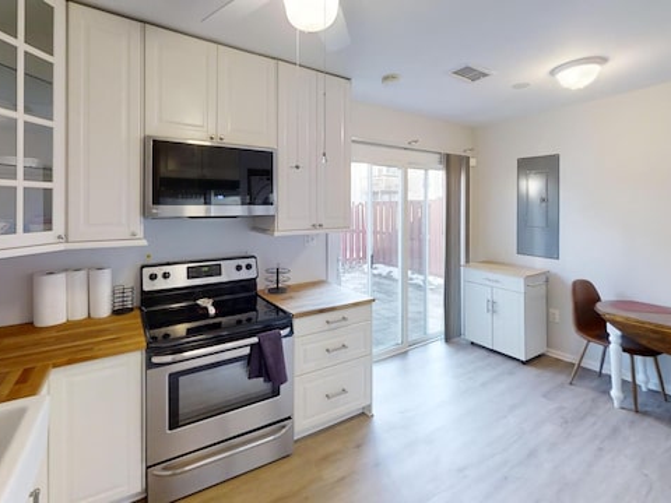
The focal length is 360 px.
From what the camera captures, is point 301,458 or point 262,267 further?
point 262,267

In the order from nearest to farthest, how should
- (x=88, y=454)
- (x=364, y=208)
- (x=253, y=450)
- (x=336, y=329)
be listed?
(x=88, y=454) < (x=253, y=450) < (x=336, y=329) < (x=364, y=208)

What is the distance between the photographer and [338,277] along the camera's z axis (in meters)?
3.35

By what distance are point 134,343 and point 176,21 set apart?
68.0 inches

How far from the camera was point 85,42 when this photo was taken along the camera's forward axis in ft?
5.81

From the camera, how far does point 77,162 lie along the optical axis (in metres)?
1.77

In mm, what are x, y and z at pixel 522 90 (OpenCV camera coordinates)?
(1539, -1342, 3122)

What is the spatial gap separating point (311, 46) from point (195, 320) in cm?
183

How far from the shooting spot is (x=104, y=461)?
5.39ft

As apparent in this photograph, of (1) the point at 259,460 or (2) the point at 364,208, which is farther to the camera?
(2) the point at 364,208

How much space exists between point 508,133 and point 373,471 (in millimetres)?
3660

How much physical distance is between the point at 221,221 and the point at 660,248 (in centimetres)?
353

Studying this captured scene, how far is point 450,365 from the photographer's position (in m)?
3.66

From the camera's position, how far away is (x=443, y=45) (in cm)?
228

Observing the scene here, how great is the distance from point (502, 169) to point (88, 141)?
3.97m

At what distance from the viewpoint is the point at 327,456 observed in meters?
2.27

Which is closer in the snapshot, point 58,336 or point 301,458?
point 58,336

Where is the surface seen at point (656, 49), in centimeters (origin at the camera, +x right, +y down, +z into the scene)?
(200, -127, 241)

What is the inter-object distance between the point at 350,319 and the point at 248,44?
1893 millimetres

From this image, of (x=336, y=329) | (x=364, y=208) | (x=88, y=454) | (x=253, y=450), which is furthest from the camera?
(x=364, y=208)

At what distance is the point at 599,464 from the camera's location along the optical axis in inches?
89.7

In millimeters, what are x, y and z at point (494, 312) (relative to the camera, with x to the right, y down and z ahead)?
(1637, 635, 3893)

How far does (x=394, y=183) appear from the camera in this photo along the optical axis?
389 centimetres
